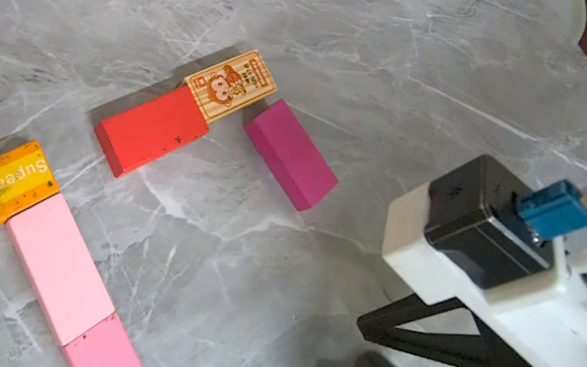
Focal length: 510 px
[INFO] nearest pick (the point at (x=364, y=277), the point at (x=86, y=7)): the point at (x=86, y=7)
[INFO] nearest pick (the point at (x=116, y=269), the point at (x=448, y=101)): the point at (x=116, y=269)
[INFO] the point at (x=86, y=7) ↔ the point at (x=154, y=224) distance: 13 centimeters
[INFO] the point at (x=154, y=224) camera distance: 28 centimeters
